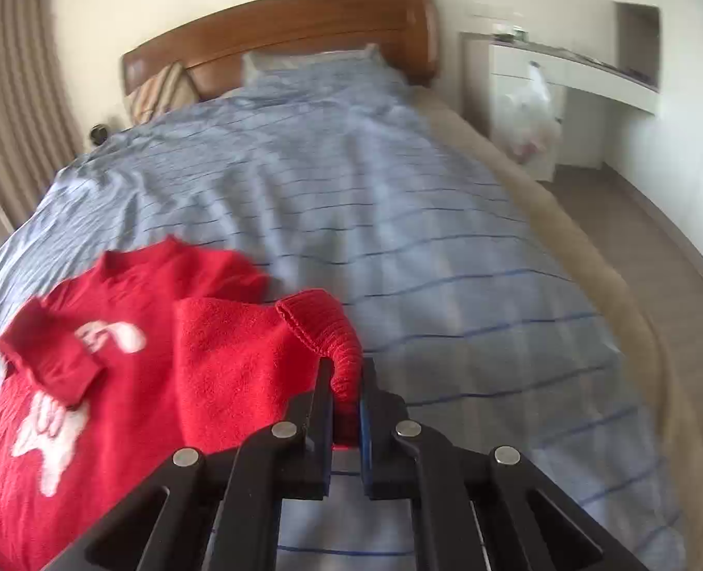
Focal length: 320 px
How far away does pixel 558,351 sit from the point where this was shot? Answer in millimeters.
203 mm

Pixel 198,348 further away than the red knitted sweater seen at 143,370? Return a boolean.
false

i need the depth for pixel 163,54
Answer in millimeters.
1219 mm

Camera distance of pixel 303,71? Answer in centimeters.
115.5 cm

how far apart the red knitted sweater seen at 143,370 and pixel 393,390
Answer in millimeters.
211 mm

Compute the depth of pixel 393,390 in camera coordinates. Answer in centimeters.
21.2 cm

